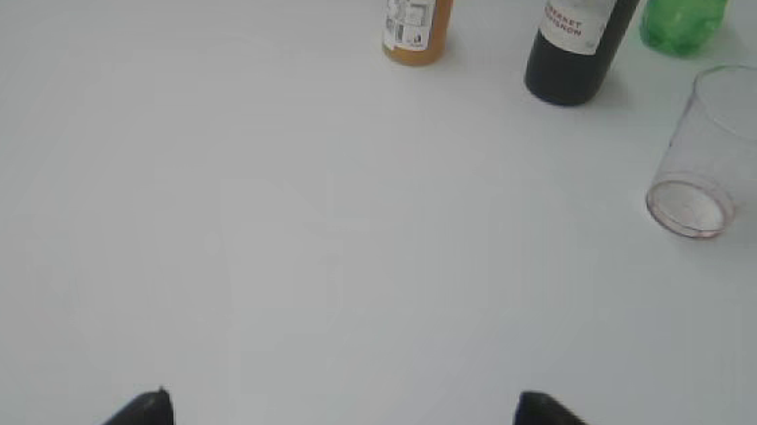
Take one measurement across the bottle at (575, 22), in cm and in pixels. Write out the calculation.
True size ≈ 5.7 cm
Opposite edges: (544, 9), (619, 41)
Size in pixels = √((619 − 544)² + (41 − 9)²) = 82 px
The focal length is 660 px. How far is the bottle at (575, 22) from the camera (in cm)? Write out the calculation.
Distance = focal length × true size ÷ size in pixels = 660 × 5.7 ÷ 82 = 45.9 cm
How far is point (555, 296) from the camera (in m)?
0.401
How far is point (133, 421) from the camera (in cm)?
10.3
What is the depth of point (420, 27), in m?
0.529
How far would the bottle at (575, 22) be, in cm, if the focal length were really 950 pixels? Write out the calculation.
Distance = focal length × true size ÷ size in pixels = 950 × 5.7 ÷ 82 = 66.0 cm
